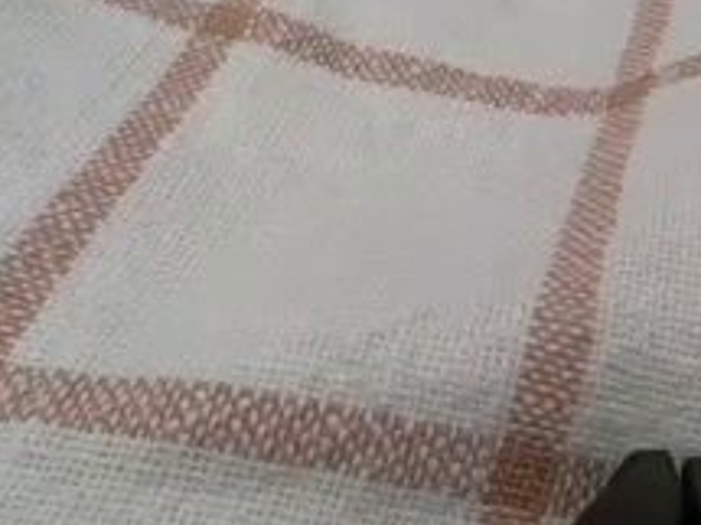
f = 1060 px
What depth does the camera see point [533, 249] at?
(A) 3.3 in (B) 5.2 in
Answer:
B
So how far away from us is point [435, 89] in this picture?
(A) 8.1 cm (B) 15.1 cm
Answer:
B
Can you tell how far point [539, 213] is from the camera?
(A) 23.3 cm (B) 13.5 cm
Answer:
B
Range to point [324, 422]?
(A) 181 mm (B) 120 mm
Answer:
B
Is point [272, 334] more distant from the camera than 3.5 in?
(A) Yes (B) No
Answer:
A
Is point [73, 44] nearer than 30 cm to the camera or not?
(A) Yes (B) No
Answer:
A
